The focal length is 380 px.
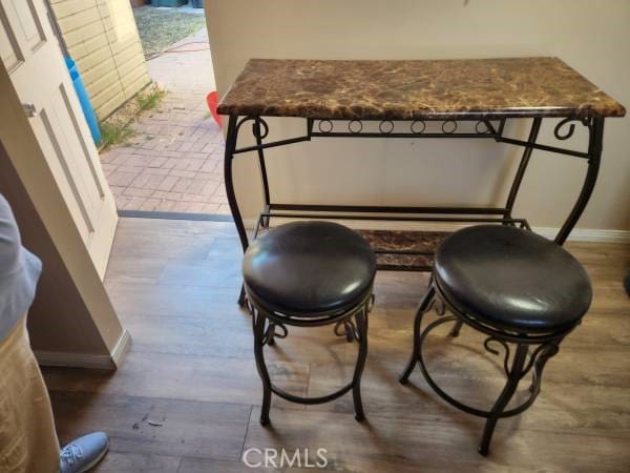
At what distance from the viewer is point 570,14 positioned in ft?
4.78

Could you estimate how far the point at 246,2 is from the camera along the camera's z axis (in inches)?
59.0

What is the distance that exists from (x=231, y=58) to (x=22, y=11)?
821 mm

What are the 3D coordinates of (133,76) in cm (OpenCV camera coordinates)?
(-186, -164, 389)

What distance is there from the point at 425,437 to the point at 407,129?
125 centimetres

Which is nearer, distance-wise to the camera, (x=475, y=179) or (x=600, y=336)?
(x=600, y=336)

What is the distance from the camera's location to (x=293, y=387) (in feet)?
4.71

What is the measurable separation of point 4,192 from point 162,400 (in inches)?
33.7

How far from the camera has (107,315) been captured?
1434 mm

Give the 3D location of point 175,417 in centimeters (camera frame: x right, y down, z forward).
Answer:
(-49, 64, 134)

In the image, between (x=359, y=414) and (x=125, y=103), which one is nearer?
(x=359, y=414)

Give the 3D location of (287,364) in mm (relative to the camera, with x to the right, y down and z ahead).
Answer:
(-111, 508, 1512)

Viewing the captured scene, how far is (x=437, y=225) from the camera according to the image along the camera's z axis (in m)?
2.07

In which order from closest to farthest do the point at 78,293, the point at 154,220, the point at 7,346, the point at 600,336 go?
the point at 7,346 → the point at 78,293 → the point at 600,336 → the point at 154,220

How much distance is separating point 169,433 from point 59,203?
838 millimetres

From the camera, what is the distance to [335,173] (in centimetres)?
191

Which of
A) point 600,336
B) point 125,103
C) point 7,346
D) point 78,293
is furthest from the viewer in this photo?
point 125,103

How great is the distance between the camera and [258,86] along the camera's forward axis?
1327mm

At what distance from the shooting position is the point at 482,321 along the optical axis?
0.98 m

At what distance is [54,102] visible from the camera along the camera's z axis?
5.56 feet

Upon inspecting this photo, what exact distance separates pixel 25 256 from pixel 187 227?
1390 millimetres

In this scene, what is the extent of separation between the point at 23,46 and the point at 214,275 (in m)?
1.20
